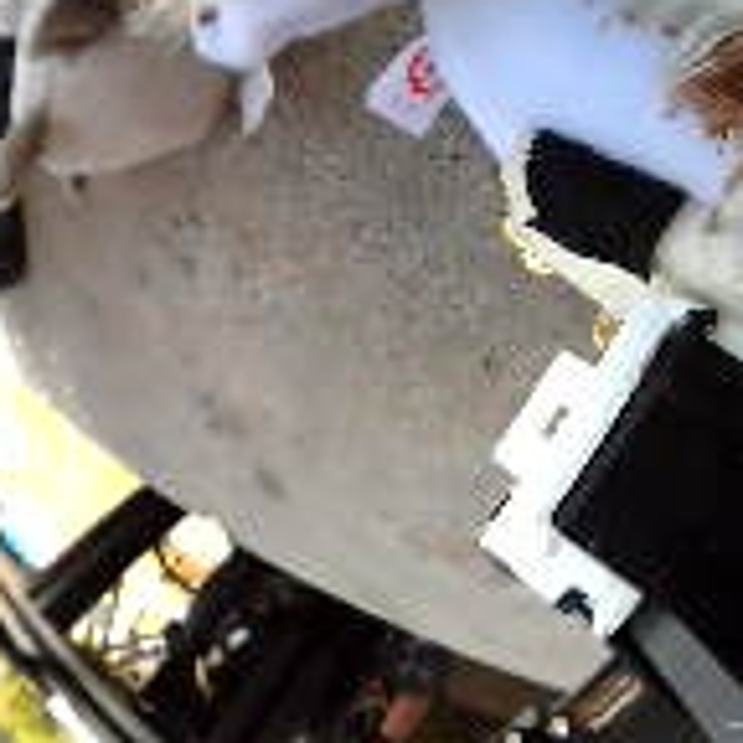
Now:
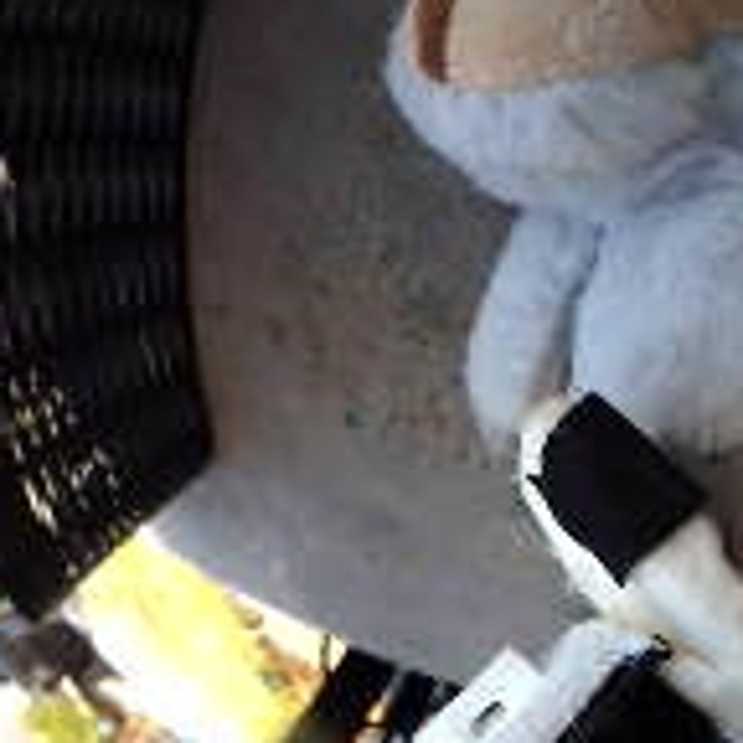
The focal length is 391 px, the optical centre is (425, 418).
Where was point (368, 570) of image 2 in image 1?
[99, 361]
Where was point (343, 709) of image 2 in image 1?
[118, 533]
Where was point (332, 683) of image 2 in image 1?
[117, 511]
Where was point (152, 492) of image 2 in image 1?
out of view
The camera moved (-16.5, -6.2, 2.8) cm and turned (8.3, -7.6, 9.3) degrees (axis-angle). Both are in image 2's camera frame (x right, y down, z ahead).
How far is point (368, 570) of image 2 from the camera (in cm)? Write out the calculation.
In image 1: (99, 361)
Lens distortion: too large to triangulate
Estimated depth ≈ 22.5 cm
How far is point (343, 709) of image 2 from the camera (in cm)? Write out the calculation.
In image 1: (118, 533)
Lens distortion: too large to triangulate
Estimated depth ≈ 30.9 cm
